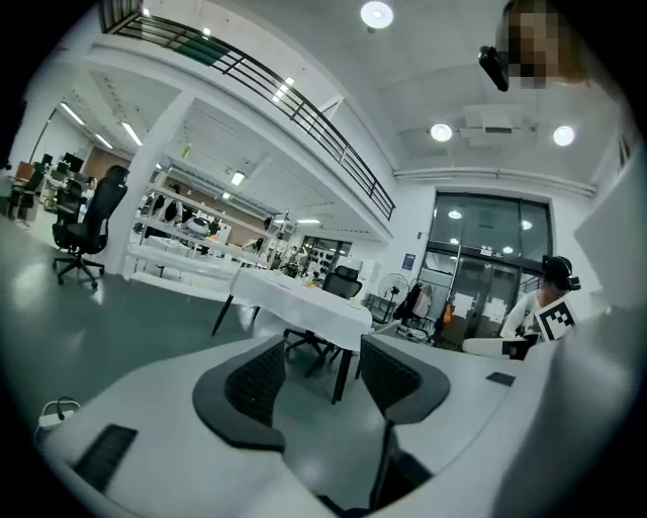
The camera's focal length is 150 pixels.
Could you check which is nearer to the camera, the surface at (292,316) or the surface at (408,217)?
surface at (292,316)
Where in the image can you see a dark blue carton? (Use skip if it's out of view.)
skip
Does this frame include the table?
Yes
